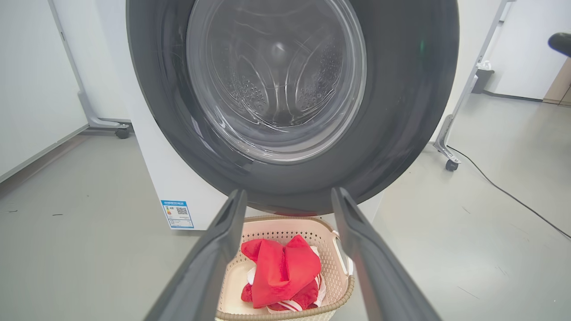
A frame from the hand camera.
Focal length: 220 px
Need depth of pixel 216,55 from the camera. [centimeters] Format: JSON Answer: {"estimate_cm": 38.9}
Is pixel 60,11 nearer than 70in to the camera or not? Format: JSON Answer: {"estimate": true}
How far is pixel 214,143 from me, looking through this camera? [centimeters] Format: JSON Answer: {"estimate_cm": 41.8}
